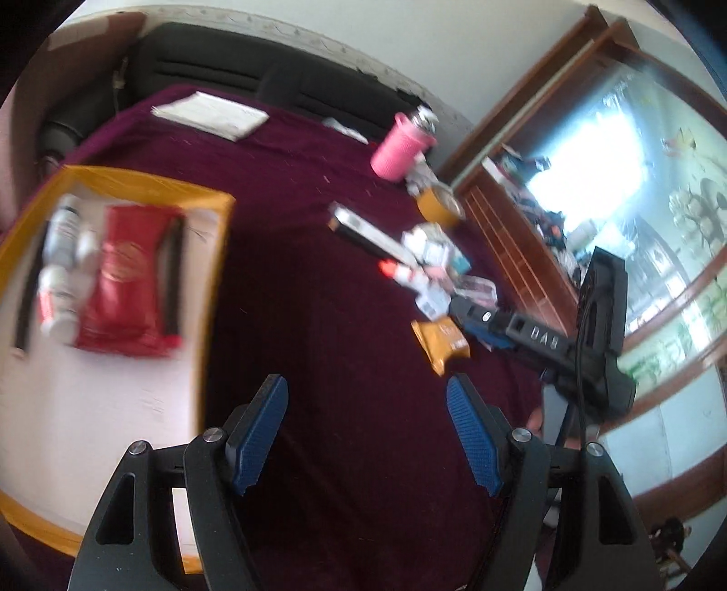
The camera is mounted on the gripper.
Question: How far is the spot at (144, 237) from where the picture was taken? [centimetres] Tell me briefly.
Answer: In this image, the depth of the spot at (144, 237) is roughly 18.2 centimetres.

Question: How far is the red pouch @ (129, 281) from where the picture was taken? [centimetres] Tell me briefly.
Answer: In this image, the depth of the red pouch @ (129, 281) is roughly 15.9 centimetres.

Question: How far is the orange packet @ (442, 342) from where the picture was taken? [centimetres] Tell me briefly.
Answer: In this image, the depth of the orange packet @ (442, 342) is roughly 33.2 centimetres.

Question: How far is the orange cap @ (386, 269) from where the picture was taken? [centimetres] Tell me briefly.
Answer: In this image, the depth of the orange cap @ (386, 269) is roughly 37.5 centimetres.

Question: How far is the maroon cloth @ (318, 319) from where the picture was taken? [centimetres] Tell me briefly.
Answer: In this image, the depth of the maroon cloth @ (318, 319) is roughly 28.2 centimetres.

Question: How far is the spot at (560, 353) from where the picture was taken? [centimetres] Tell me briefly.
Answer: In this image, the depth of the spot at (560, 353) is roughly 14.0 centimetres.

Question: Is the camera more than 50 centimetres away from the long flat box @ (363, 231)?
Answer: no

